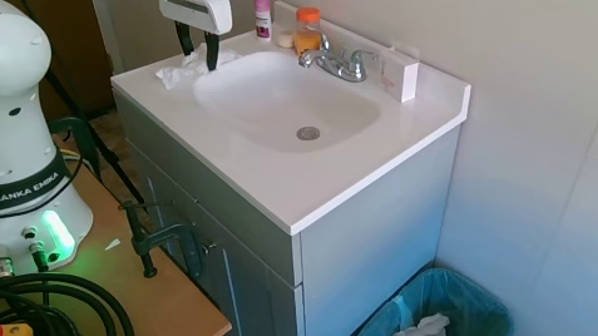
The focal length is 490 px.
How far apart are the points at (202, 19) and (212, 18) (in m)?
0.041
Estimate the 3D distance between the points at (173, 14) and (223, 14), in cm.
15.0
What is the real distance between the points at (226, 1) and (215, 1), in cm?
2.6
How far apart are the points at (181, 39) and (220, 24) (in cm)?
16.1
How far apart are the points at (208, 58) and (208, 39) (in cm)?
4.6
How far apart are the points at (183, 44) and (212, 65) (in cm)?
9.3
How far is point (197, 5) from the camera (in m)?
1.000
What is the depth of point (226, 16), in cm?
99.2
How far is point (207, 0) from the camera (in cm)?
95.9
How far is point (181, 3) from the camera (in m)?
1.031
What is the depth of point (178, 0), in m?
1.033
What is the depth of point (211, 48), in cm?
104.1
